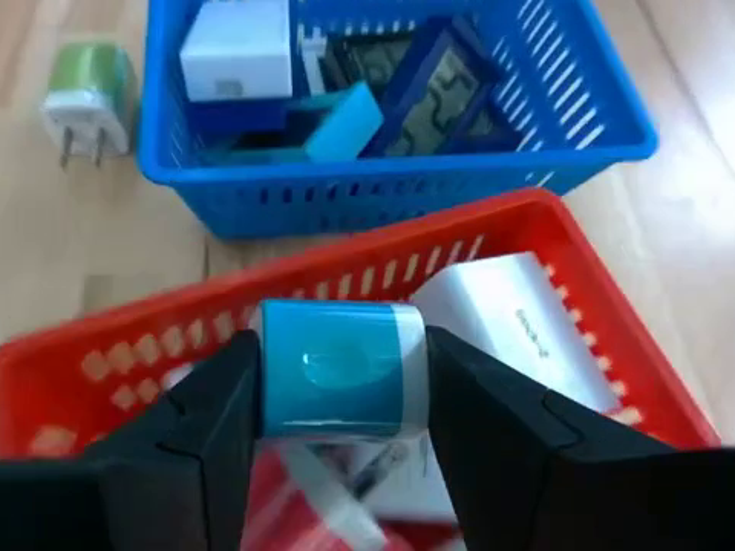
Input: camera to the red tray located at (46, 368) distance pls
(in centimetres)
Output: 12.2 centimetres
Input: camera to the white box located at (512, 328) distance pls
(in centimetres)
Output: 13.0 centimetres
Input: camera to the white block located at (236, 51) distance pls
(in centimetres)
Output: 15.7 centimetres
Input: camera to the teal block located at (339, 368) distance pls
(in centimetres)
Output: 10.1 centimetres
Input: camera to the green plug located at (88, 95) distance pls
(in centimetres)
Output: 18.6 centimetres
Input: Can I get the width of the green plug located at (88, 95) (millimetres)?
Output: 35 millimetres
